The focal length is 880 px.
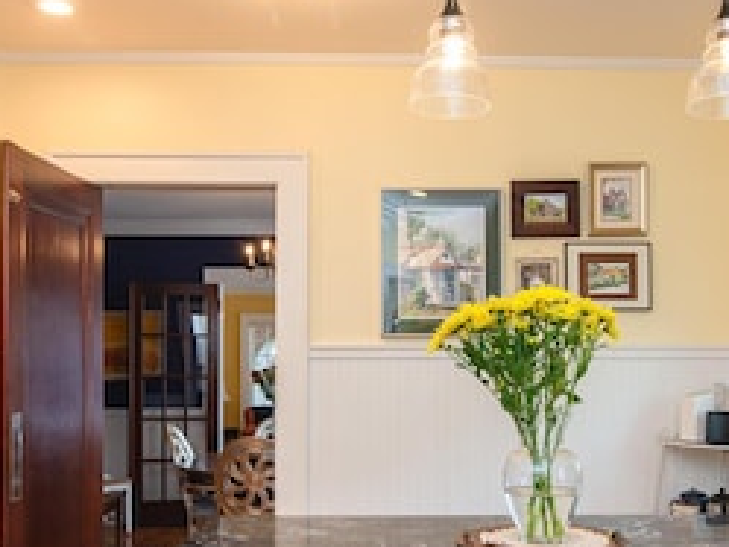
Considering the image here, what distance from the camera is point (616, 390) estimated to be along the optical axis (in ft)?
11.8

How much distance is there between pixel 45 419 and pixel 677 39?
2773 millimetres

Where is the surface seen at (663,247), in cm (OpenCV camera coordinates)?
(125, -10, 364)

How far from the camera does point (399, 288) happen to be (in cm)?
362

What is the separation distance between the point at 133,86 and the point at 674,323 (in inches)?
96.0

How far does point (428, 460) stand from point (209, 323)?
438cm

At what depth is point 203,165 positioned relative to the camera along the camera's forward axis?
3.68m

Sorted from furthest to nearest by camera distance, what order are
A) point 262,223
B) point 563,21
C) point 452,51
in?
point 262,223 → point 563,21 → point 452,51

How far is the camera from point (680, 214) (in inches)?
144

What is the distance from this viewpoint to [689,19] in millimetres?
3270

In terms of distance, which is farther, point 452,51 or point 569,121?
point 569,121

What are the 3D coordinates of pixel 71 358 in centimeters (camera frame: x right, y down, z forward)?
(-111, 34, 339)

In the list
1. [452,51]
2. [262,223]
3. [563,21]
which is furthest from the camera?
[262,223]

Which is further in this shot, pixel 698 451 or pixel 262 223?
pixel 262 223

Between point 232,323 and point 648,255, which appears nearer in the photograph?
point 648,255

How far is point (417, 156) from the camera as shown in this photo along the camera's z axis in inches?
145

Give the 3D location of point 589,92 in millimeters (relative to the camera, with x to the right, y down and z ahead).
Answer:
(945, -740, 3724)

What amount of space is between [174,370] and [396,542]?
19.3 feet

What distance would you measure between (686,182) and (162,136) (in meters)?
2.17

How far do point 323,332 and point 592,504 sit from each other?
1347mm

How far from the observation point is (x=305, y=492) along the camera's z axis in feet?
11.6

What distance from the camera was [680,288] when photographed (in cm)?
362

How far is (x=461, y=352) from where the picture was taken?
170cm
